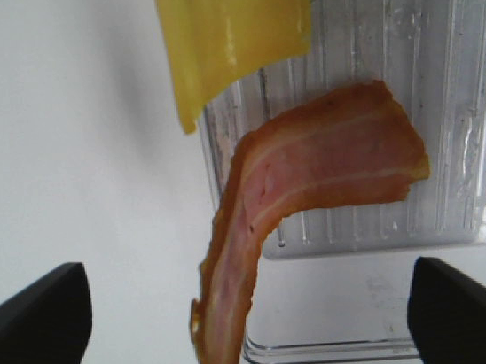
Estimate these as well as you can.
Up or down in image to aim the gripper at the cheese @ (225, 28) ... up
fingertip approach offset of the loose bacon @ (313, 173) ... 6 cm
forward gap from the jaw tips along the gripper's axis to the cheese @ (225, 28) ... 2 cm
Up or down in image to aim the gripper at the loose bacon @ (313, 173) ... up
